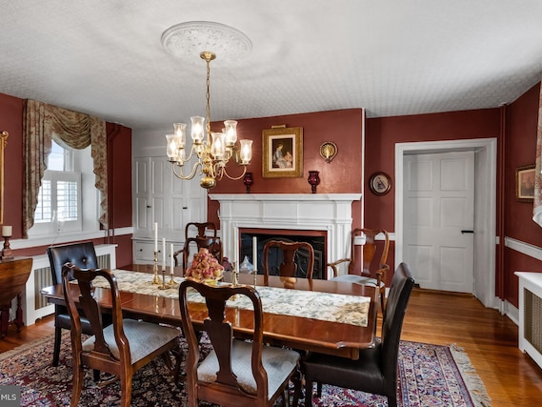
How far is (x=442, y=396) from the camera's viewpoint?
7.62 feet

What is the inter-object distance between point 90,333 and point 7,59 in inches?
85.9

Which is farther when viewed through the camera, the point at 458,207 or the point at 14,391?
the point at 458,207

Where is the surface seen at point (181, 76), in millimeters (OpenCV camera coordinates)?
(-785, -1108, 3023)

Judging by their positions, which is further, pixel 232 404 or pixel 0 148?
pixel 0 148

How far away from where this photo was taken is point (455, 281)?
4.87 m

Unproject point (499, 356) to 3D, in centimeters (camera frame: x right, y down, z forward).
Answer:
(188, 126, 294)

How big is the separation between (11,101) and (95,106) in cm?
80

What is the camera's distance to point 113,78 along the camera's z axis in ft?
10.0

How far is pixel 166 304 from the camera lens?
2.09m

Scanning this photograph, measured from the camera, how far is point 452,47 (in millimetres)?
2475

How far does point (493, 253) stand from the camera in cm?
417

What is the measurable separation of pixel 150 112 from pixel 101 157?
94 cm

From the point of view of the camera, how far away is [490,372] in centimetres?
267

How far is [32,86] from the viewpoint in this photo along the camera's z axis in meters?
3.25

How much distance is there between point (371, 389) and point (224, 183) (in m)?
3.52

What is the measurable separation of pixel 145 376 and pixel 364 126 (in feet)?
11.7

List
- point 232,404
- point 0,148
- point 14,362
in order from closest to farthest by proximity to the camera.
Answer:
point 232,404, point 14,362, point 0,148

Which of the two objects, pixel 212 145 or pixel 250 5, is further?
pixel 212 145

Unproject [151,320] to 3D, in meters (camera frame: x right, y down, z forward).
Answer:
(-0.70, 0.69, 2.03)

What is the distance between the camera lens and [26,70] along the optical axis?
2.84 meters

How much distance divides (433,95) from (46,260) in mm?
4475

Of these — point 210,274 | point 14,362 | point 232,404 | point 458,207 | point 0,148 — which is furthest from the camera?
point 458,207
